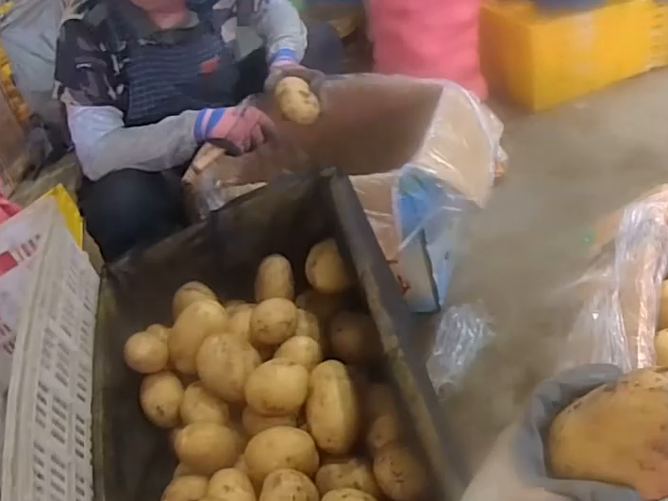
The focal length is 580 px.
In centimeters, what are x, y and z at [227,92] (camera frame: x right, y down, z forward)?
(-23.1, -31.5, 113.8)

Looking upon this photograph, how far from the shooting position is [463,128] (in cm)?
99.0

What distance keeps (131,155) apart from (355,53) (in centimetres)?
115.5

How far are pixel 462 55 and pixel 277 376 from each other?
1030 millimetres

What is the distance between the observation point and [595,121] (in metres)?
1.464

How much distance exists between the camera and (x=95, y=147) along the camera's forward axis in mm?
950

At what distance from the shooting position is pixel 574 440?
0.947 ft

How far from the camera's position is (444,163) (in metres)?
0.927

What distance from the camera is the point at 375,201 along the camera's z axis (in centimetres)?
90.1

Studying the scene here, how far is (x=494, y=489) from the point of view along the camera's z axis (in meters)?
0.294

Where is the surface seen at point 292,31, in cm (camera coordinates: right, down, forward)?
(-11.7, -46.0, 118.2)

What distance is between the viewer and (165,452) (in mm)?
778

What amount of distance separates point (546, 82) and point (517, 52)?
0.400 ft

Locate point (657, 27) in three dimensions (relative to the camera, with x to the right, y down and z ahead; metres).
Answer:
(0.899, -0.722, 1.475)

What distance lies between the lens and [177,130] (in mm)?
975
